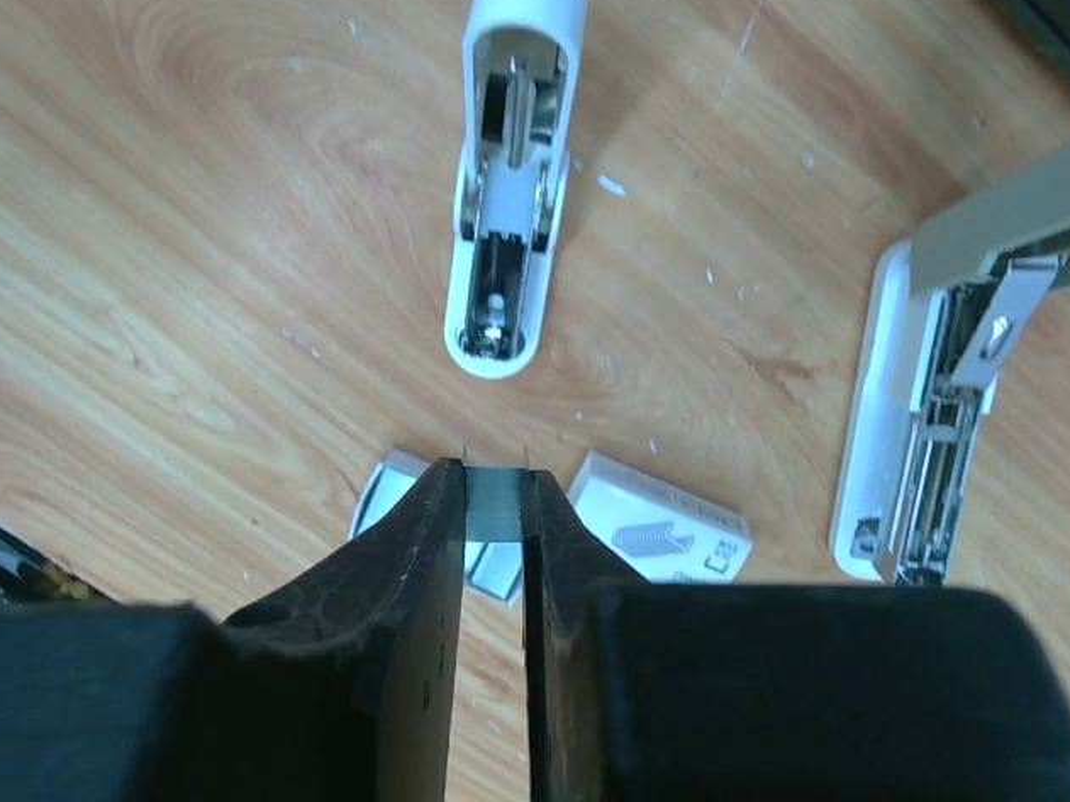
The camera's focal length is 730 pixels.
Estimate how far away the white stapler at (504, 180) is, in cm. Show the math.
Physical size ≈ 2.6 cm
Endpoints: (458, 175), (564, 187)
Size in pixels = √((564 - 458)² + (187 - 175)²) = 107 px
Depth = focal length × physical size / size in pixels = 730 × 2.6 / 107 = 17.7 cm
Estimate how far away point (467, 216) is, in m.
0.18
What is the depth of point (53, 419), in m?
0.23
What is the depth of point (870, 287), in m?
0.21
